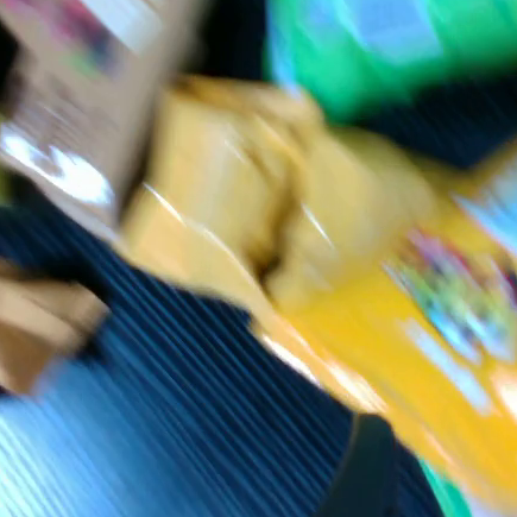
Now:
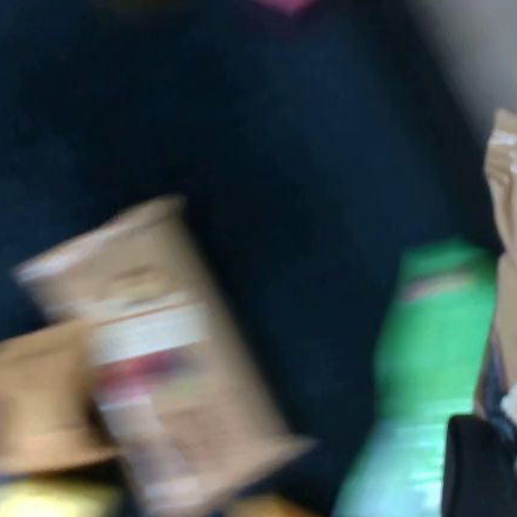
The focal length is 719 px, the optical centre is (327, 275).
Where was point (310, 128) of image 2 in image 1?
out of view
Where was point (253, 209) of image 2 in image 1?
out of view
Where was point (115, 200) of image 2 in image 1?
out of view
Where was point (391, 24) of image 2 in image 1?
out of view
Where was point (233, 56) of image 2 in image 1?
out of view
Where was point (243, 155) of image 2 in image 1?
out of view
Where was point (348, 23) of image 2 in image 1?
out of view
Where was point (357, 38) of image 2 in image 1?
out of view
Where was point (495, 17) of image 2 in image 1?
out of view
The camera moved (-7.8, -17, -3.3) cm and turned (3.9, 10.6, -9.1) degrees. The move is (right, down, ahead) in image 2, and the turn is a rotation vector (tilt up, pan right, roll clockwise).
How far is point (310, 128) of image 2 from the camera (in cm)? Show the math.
Match in image 1: out of view, so can't triangulate
Depth ~ 35.9 cm
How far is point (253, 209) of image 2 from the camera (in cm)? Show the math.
Match in image 1: out of view, so can't triangulate
Depth ~ 35.3 cm
